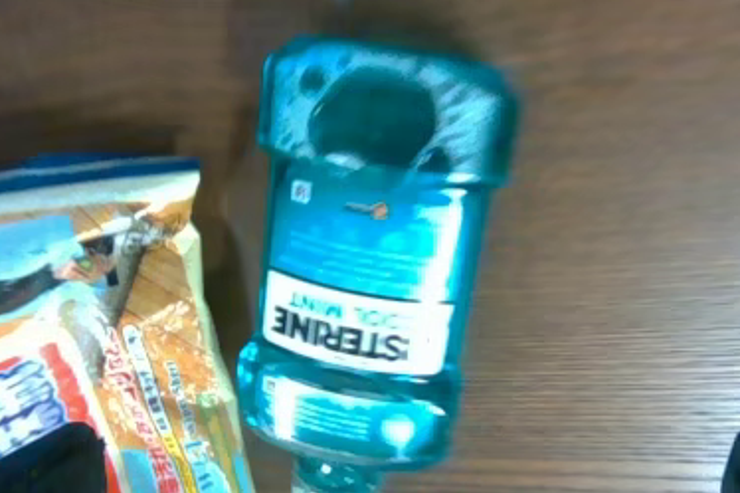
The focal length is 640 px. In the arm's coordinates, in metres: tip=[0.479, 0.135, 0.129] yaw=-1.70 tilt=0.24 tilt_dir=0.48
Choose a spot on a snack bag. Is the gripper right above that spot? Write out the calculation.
Snack bag: at (2, 286)
Spot straight below the gripper: (459, 266)
Offset right in the image ≈ -0.134 m
Offset up in the image ≈ -0.006 m
Image right, in the arm's axes = (cos(yaw), sin(yaw)) = (cos(-1.70), sin(-1.70)) = (-0.129, -0.992)
Image up, in the arm's axes = (-sin(yaw), cos(yaw)) = (0.992, -0.129)
Move = offset right * image right + offset up * image up = -0.134 * (-0.129, -0.992) + (-0.006) * (0.992, -0.129) = (0.011, 0.134) m
Goal = tip + move = (0.479, 0.135) + (0.011, 0.134) = (0.490, 0.269) m
Length of the move = sqrt(0.011^2 + 0.134^2) = 0.134 m
Lined up (within 0.02 m)? 0.134 >= 0.02, so no
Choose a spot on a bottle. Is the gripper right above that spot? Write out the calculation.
Bottle: at (388, 119)
Spot straight below the gripper: (459, 266)
Offset right in the image ≈ -0.020 m
Offset up in the image ≈ 0.043 m
Image right, in the arm's axes = (cos(yaw), sin(yaw)) = (cos(-1.70), sin(-1.70)) = (-0.129, -0.992)
Image up, in the arm's axes = (-sin(yaw), cos(yaw)) = (0.992, -0.129)
Move = offset right * image right + offset up * image up = -0.020 * (-0.129, -0.992) + 0.043 * (0.992, -0.129) = (0.045, 0.014) m
Goal = tip + move = (0.479, 0.135) + (0.045, 0.014) = (0.524, 0.149) m
Length of the move = sqrt(0.045^2 + 0.014^2) = 0.047 m
Lined up (within 0.02 m)? 0.047 >= 0.02, so no
